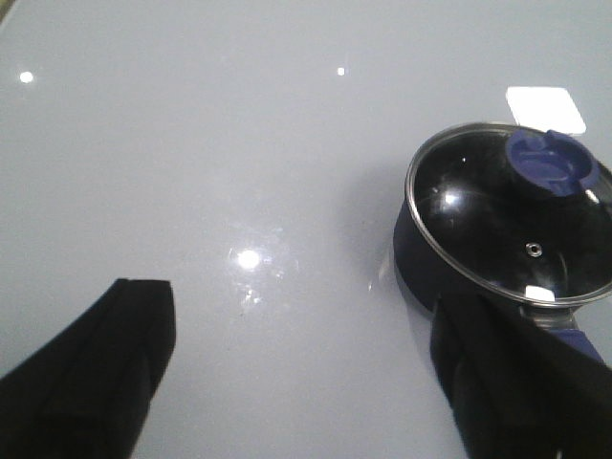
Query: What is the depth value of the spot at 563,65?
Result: Maybe 61.3 centimetres.
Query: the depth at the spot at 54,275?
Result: Maybe 40.4 centimetres.
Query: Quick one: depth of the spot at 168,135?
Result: 50.9 centimetres.
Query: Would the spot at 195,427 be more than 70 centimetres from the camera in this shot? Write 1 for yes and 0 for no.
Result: 0
